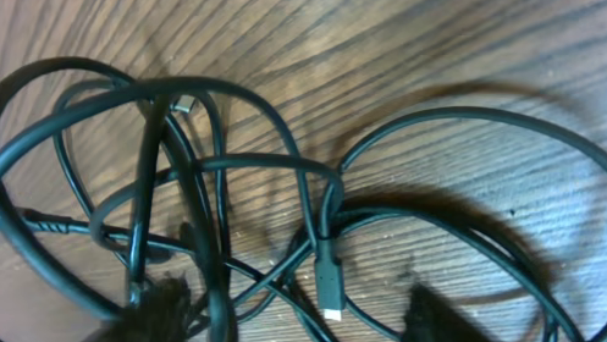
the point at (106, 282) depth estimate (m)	0.291
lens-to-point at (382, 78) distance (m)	0.142
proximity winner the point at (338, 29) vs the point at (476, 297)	point at (338, 29)
